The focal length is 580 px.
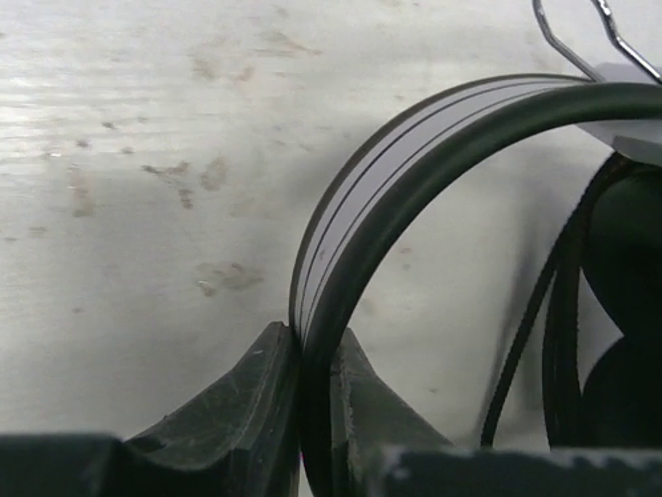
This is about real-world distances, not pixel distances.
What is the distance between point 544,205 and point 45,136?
0.591ft

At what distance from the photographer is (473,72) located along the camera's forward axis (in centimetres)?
21.2

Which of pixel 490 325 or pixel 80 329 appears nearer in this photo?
pixel 80 329

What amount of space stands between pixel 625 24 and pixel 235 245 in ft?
0.610

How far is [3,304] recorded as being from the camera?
0.520ft

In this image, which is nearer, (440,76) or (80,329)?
(80,329)

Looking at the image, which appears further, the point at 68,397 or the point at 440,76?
the point at 440,76

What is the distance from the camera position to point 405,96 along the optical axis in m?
0.202

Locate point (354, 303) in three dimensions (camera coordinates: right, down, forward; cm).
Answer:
(0.5, 1.1, 11.6)

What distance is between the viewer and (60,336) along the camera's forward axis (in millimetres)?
165

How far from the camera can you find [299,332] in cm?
12.8

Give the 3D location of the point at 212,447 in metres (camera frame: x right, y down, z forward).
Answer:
(-0.015, 0.025, 0.072)

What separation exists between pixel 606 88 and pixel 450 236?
104mm

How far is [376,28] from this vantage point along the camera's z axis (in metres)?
0.195

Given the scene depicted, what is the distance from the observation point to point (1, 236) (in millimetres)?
157

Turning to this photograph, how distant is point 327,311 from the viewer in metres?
0.115

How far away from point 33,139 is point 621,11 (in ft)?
0.742
